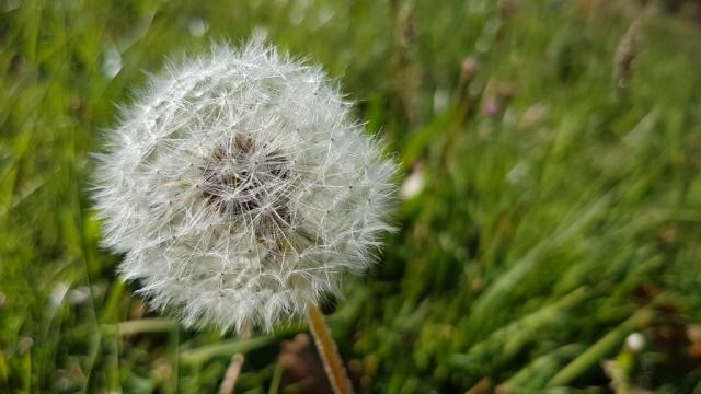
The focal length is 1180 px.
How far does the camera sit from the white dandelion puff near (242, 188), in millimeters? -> 174
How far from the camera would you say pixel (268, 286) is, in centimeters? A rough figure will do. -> 18
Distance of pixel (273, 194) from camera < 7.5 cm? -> no
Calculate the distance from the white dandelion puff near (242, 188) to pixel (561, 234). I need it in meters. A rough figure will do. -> 0.07
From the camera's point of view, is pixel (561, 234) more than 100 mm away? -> yes
